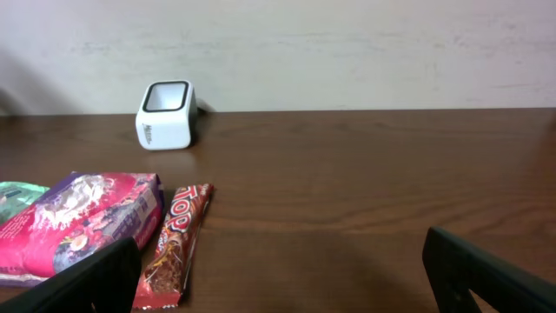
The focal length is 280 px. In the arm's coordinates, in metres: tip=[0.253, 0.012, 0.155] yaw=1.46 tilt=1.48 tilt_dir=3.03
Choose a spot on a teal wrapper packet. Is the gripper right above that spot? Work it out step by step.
Teal wrapper packet: pixel (20, 194)
Where the gripper would land: below the image
Error right in the image ≈ -0.308 m
Error up in the image ≈ 0.198 m
Image right, in the arm's axes = (cos(yaw), sin(yaw)) = (cos(1.46), sin(1.46)) = (0.111, 0.994)
Image up, in the arm's axes = (-sin(yaw), cos(yaw)) = (-0.994, 0.111)
Move = error right × image right + error up × image up = -0.308 × (0.111, 0.994) + 0.198 × (-0.994, 0.111) = (-0.231, -0.284) m
New position = tip + move = (0.253, 0.012) + (-0.231, -0.284) = (0.022, -0.272) m
Distance to move = √((-0.231)² + (-0.284)²) = 0.366 m
Lined up (within 0.02 m)? 0.366 ≥ 0.02, so no
